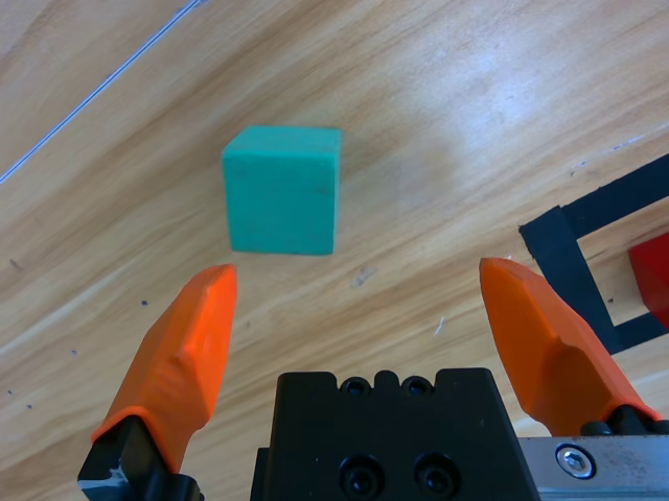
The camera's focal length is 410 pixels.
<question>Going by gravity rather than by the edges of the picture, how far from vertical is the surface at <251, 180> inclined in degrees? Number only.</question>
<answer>89</answer>
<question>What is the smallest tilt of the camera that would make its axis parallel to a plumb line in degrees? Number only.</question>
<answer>30</answer>
